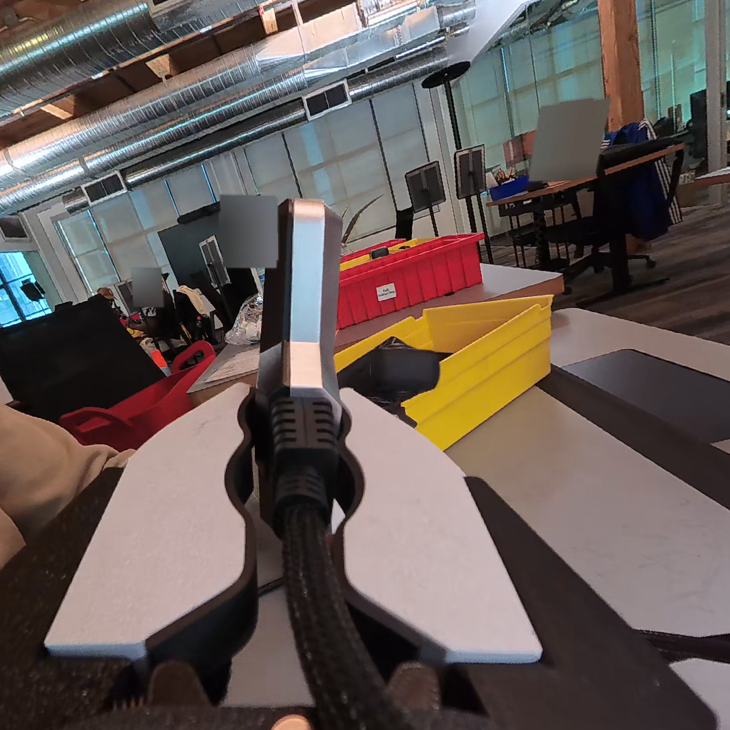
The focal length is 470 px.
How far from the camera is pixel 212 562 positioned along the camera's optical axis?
6.8 cm

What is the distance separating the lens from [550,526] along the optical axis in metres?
0.378

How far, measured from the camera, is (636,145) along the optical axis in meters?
3.248

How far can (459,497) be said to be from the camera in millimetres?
90

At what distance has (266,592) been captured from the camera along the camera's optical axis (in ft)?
1.205

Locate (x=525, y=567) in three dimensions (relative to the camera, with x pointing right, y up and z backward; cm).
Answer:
(2.5, -3.4, -7.6)

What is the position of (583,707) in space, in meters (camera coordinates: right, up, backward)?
(0.026, -0.043, -0.057)

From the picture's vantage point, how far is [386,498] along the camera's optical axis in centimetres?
8.7

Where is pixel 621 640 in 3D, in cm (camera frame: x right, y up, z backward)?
(3.5, -3.9, -6.7)

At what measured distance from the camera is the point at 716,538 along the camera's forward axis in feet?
1.087

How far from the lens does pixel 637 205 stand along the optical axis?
3.607 m

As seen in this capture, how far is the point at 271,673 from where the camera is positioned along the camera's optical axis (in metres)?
0.288
